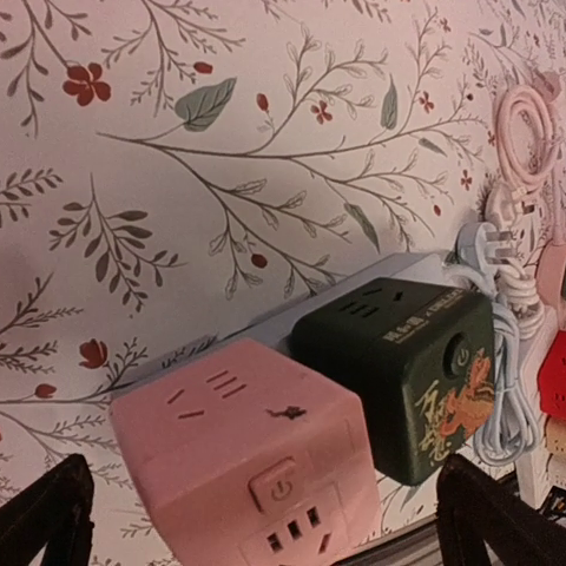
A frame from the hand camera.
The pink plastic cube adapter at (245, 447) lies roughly 1.6 centimeters from the fingertips.
